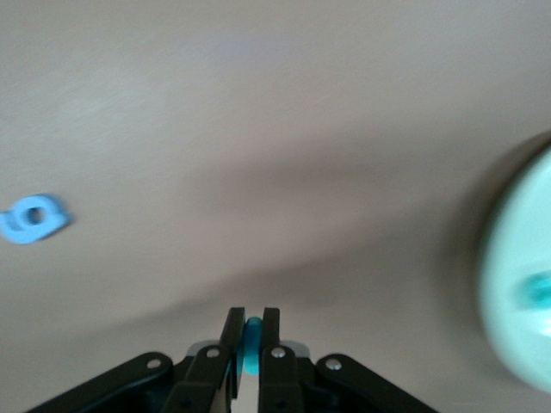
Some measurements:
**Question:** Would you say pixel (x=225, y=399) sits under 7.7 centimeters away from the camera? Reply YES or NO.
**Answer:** NO.

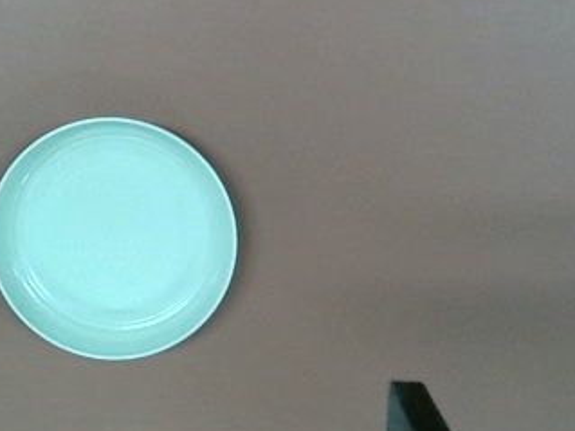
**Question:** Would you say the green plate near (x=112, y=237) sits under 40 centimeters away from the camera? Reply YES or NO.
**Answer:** NO.

